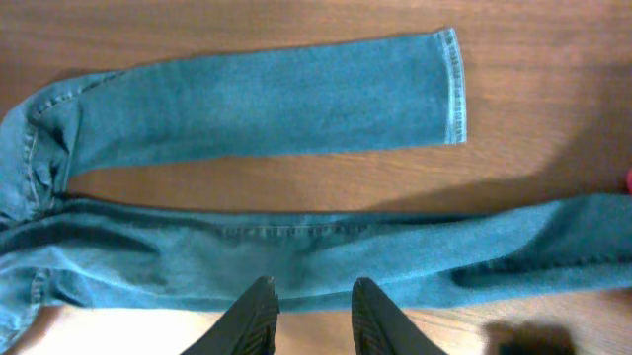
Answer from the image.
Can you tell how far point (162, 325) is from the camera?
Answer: 17.7 in.
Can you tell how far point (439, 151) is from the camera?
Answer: 15.2 in.
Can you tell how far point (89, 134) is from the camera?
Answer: 19.6 in.
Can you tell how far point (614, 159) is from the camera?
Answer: 13.5 in.
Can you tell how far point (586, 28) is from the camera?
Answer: 14.3 in.
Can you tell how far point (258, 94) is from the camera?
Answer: 17.7 in.
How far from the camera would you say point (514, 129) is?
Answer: 14.5 in.
